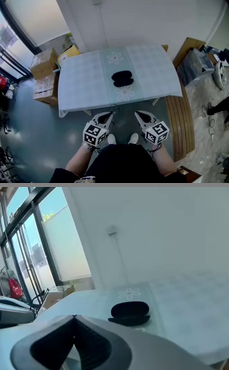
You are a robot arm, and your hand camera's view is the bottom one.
[request] Compared with the spot at (25, 311), is the case seen at (129, 312) closer to the camera?
1: Yes 2: No
[reply] 2
[request] Say the depth of the spot at (132, 268).
1: 63.2 centimeters 2: 103.3 centimeters
[reply] 2
[request] Distance, the spot at (61, 310) to the case seen at (129, 312)?
1: 29.8 centimeters 2: 45.9 centimeters 3: 19.3 centimeters
[reply] 2
[request] Find which of the spot at (78, 230) and the spot at (61, 310) lies farther from the camera.
1: the spot at (61, 310) 2: the spot at (78, 230)
[reply] 2
[request] Let me know the depth of the spot at (142, 201).
1: 157.3 centimeters 2: 80.4 centimeters 3: 21.0 centimeters 4: 41.1 centimeters
[reply] 2
[request] What's the depth of the spot at (82, 199) in this frame?
1: 87.6 centimeters 2: 8.6 centimeters 3: 18.6 centimeters 4: 40.4 centimeters
[reply] 1
[request] For this image, determine the depth of the spot at (100, 310).
1: 55.9 centimeters 2: 134.6 centimeters 3: 86.7 centimeters
[reply] 1
